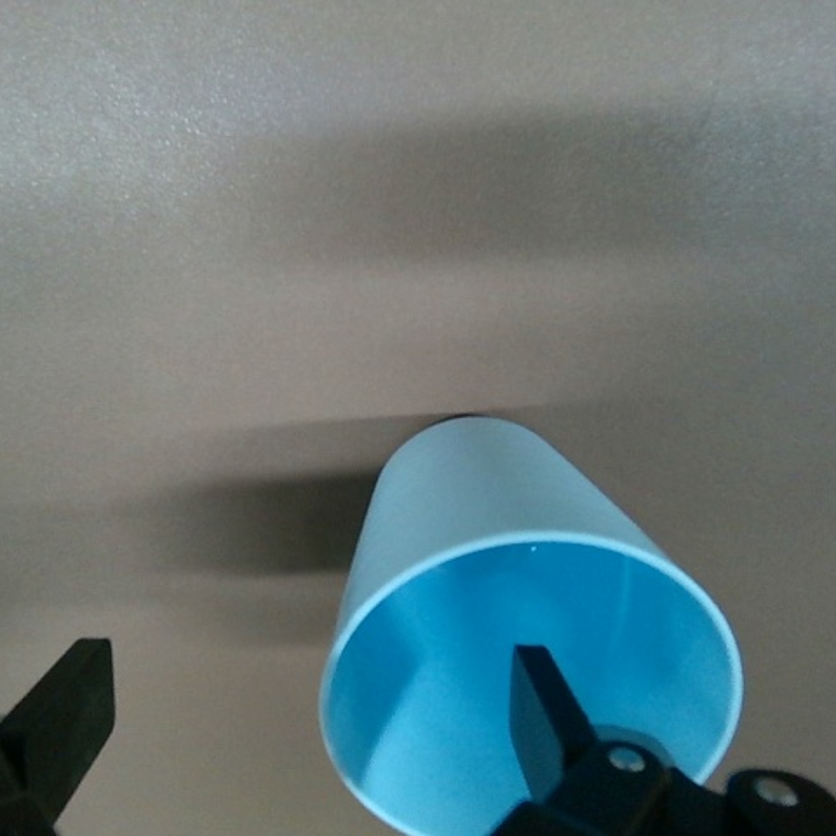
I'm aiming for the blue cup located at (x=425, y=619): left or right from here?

right

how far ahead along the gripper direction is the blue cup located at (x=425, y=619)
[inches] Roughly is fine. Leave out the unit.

1

